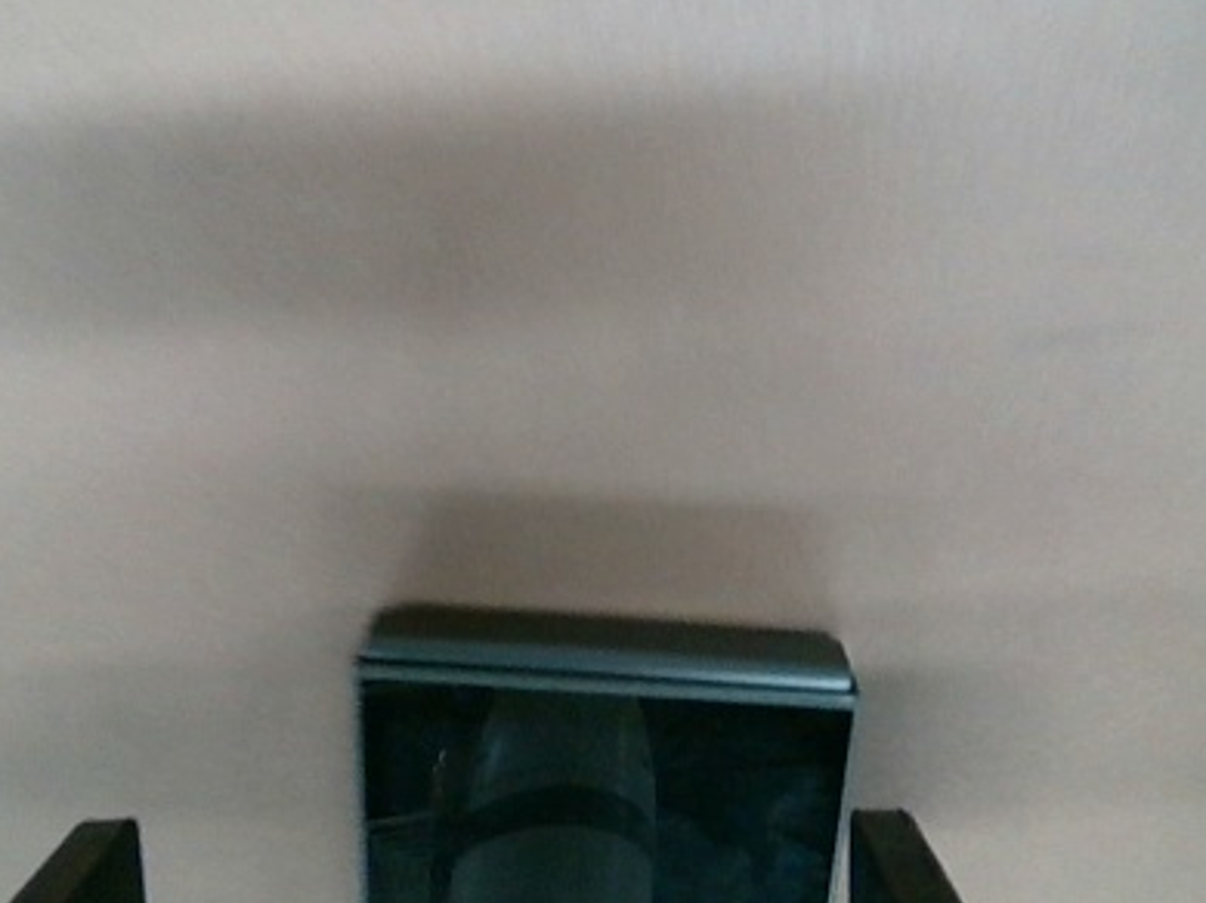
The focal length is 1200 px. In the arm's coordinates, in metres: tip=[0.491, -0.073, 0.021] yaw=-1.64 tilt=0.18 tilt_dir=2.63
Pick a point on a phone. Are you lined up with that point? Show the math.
Phone: pixel (601, 895)
Going straight down, the gripper lands at: (508, 784)
Error right in the picture ≈ 0.013 m
Error up in the picture ≈ -0.018 m
Picture right, in the arm's axes = (cos(yaw), sin(yaw)) = (cos(-1.64), sin(-1.64)) = (-0.069, -0.998)
Picture up, in the arm's axes = (-sin(yaw), cos(yaw)) = (0.998, -0.069)
Move = error right × picture right + error up × picture up = 0.013 × (-0.069, -0.998) + (-0.018) × (0.998, -0.069) = (-0.019, -0.012) m
New position = tip + move = (0.491, -0.073) + (-0.019, -0.012) = (0.472, -0.085) m
Distance to move = √((-0.019)² + (-0.012)²) = 0.022 m
Lined up (within 0.02 m)? 0.022 ≥ 0.02, so no
